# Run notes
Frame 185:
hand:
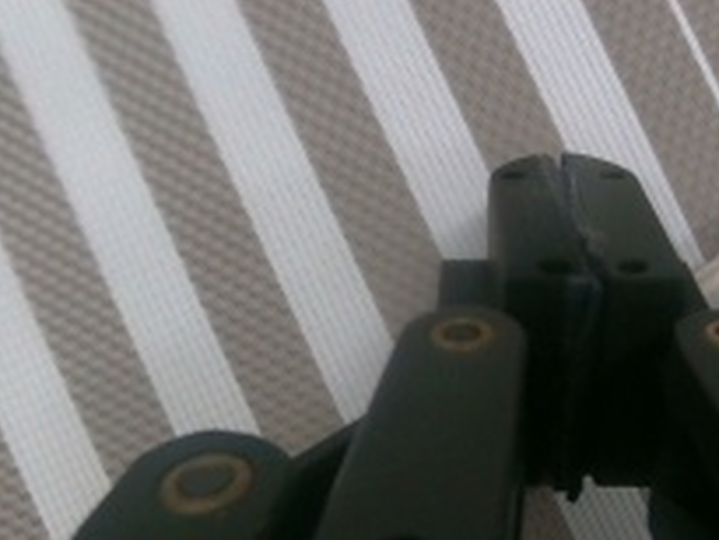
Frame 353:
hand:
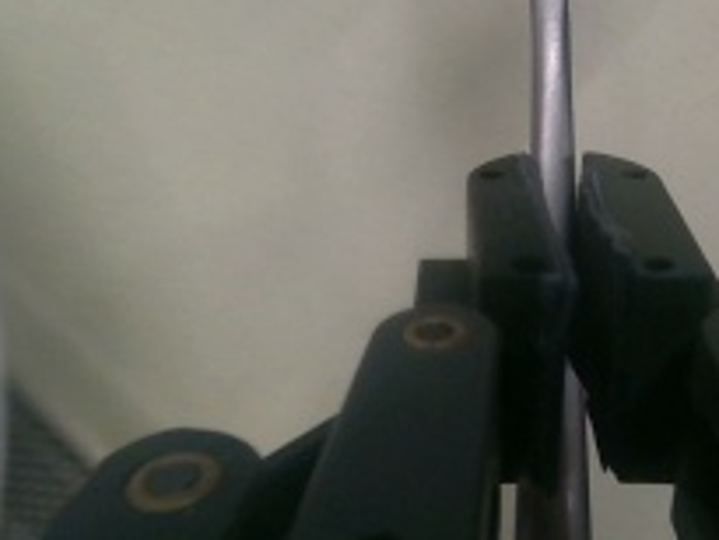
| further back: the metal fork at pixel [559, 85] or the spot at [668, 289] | metal fork at pixel [559, 85] |
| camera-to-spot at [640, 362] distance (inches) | 3.2 |
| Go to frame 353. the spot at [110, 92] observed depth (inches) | 6.0 |
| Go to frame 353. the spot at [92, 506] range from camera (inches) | 2.6 |
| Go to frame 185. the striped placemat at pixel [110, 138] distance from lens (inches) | 4.7 |
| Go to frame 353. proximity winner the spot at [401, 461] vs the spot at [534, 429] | spot at [401, 461] |
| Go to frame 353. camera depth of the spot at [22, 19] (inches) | 6.1 |
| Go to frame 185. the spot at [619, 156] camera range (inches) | 4.3 |
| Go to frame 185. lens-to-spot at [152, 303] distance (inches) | 4.6 |
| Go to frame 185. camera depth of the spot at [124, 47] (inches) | 4.7 |
